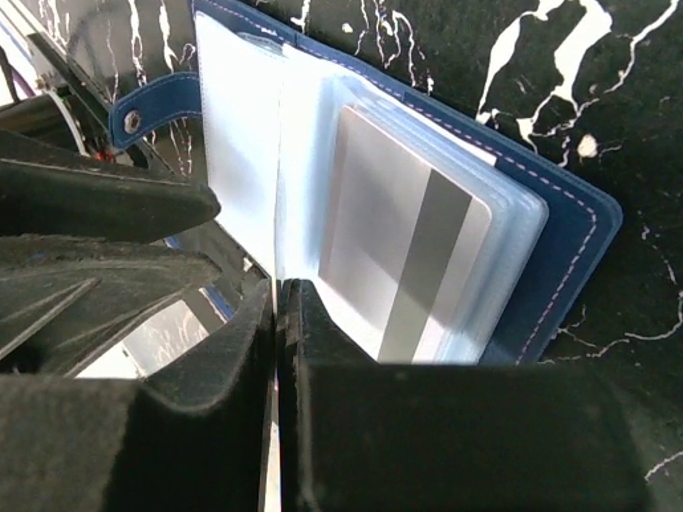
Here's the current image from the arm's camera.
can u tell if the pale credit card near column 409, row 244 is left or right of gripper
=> Pretty sure it's right.
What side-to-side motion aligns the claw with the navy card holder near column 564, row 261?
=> About 2.5 inches right.
